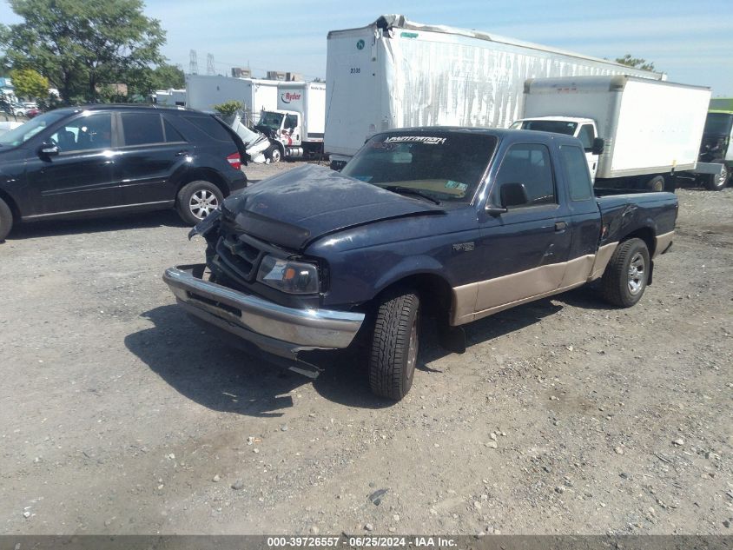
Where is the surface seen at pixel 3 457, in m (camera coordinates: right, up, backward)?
(-2.02, -1.02, -3.22)

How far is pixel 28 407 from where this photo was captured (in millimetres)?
3727

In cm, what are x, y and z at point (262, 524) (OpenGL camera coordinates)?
(-51, -123, -286)

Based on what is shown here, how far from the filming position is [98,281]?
6.15 metres

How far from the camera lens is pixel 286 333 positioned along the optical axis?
3478 mm

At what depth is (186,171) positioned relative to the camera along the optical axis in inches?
341

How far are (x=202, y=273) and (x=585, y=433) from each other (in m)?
3.00

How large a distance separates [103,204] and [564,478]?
278 inches

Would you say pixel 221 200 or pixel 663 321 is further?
pixel 221 200

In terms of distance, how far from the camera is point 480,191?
4407mm

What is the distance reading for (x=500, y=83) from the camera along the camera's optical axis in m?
14.0

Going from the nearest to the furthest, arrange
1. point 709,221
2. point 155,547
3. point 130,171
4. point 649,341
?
point 155,547 → point 649,341 → point 130,171 → point 709,221

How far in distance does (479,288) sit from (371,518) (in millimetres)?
2016

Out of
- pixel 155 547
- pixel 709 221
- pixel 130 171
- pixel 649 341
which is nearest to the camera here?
pixel 155 547

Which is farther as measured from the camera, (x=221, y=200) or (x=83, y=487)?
(x=221, y=200)

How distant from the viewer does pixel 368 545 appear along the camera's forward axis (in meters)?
2.79

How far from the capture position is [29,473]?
3.11 m

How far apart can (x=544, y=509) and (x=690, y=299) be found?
4878mm

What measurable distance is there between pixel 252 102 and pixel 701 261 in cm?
2171

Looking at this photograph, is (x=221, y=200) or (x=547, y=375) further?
(x=221, y=200)

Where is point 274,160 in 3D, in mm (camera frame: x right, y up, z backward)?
(-3605, 4510, -22716)

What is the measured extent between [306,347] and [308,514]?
3.23ft

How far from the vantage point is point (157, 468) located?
3218mm
